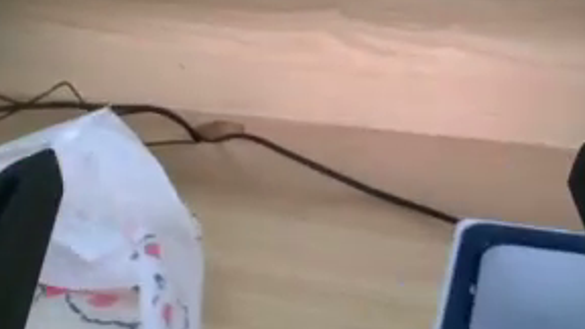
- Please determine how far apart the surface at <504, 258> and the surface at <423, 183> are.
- 19.7 cm
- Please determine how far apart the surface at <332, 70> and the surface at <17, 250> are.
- 48.9 cm
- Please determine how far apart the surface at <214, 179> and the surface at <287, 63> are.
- 13.3 cm
